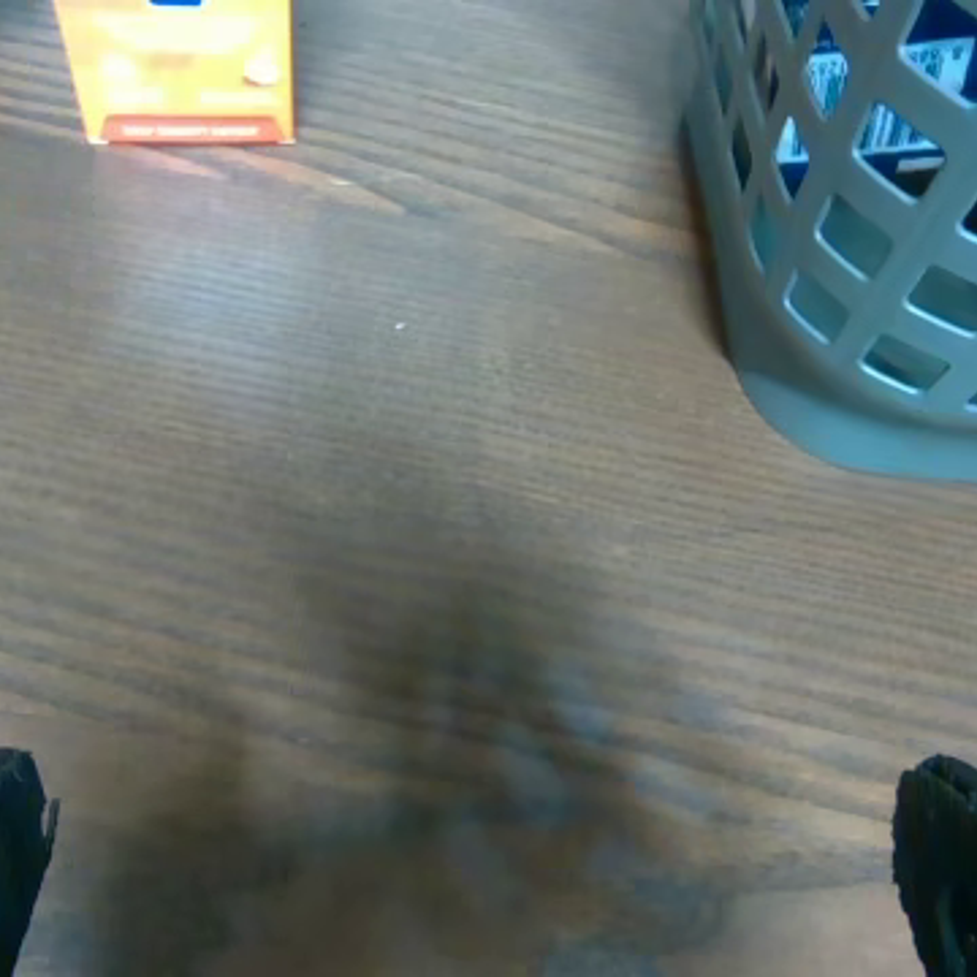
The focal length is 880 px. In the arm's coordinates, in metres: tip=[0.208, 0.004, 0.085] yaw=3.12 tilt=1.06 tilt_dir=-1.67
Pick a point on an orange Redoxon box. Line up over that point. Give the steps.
Orange Redoxon box: at (180, 63)
Spot straight below the gripper: (394, 931)
Error right in the picture ≈ -0.081 m
Error up in the picture ≈ 0.234 m
Picture right, in the arm's axes = (cos(yaw), sin(yaw)) = (cos(3.12), sin(3.12)) = (-1.000, 0.022)
Picture up, in the arm's axes = (-sin(yaw), cos(yaw)) = (-0.022, -1.000)
Move = error right · picture right + error up · picture up = -0.081 · (-1.000, 0.022) + 0.234 · (-0.022, -1.000) = (0.076, -0.236) m
Goal = tip + move = (0.208, 0.004) + (0.076, -0.236) = (0.284, -0.232) m
Distance to move = √(0.076² + (-0.236)²) = 0.248 m
Lined up to begin with (within 0.02 m)? 0.248 ≥ 0.02, so no
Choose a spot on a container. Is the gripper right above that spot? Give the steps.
Container: at (953, 351)
Spot straight below the gripper: (394, 931)
Error right in the picture ≈ 0.129 m
Error up in the picture ≈ 0.128 m
Picture right, in the arm's axes = (cos(yaw), sin(yaw)) = (cos(3.12), sin(3.12)) = (-1.000, 0.022)
Picture up, in the arm's axes = (-sin(yaw), cos(yaw)) = (-0.022, -1.000)
Move = error right · picture right + error up · picture up = 0.129 · (-1.000, 0.022) + 0.128 · (-0.022, -1.000) = (-0.132, -0.125) m
Goal = tip + move = (0.208, 0.004) + (-0.132, -0.125) = (0.076, -0.121) m
Distance to move = √((-0.132)² + (-0.125)²) = 0.182 m
Lined up (within 0.02 m)? 0.182 ≥ 0.02, so no
